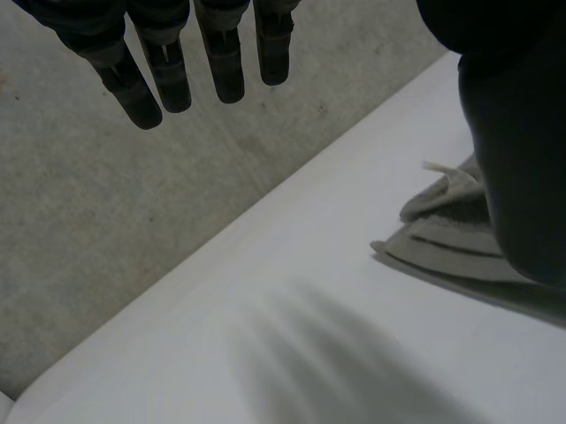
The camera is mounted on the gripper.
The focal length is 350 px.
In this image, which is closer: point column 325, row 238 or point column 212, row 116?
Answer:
Point column 325, row 238.
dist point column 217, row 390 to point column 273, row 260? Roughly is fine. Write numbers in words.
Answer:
One hundred eighty-four millimetres.
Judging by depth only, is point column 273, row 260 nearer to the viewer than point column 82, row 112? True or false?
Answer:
True.
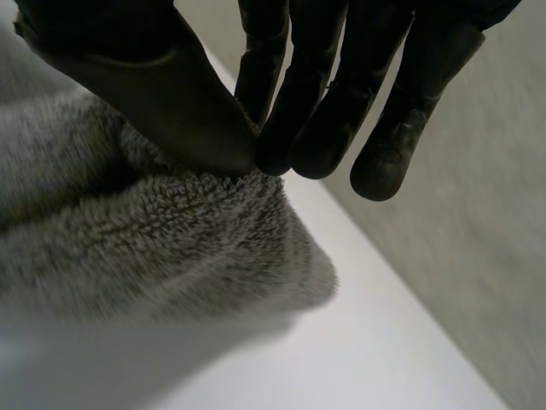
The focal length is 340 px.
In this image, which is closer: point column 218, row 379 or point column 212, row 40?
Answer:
Point column 218, row 379.
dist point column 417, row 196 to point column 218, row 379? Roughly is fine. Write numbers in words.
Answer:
Four hundred sixty-nine millimetres.
